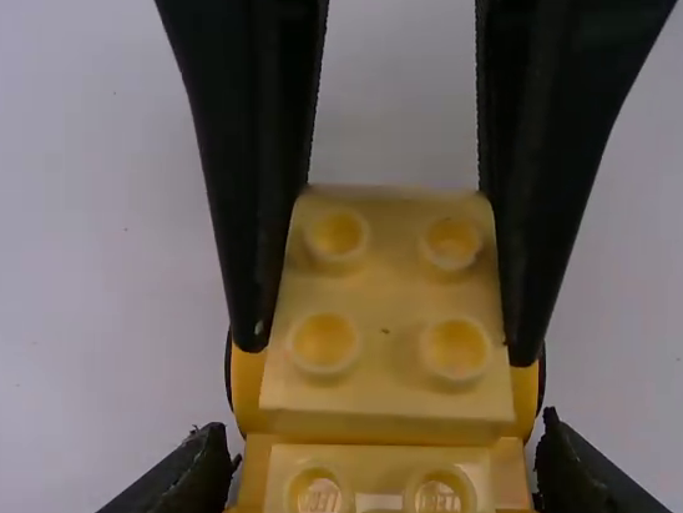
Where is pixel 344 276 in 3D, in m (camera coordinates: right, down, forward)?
(0.001, 0.003, 0.072)

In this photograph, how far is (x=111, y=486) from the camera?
106 millimetres

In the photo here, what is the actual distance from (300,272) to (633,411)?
0.086m

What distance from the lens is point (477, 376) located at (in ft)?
0.209

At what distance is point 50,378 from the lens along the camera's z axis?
0.123m

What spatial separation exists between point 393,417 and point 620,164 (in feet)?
0.412

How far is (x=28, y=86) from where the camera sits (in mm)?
194

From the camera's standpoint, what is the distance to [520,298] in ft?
0.207

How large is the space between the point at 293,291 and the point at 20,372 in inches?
3.66

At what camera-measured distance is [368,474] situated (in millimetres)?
67

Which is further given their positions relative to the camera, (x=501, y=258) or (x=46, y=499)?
(x=46, y=499)

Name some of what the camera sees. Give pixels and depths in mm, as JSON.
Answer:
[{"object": "yellow block", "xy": [390, 305], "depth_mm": 70}]

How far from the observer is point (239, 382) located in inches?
3.18

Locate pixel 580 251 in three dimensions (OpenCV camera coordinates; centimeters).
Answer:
(6.6, -0.1, 13.0)

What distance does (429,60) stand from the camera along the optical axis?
0.184 meters

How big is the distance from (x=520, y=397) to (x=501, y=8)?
0.222 feet

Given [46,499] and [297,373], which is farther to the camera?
[46,499]
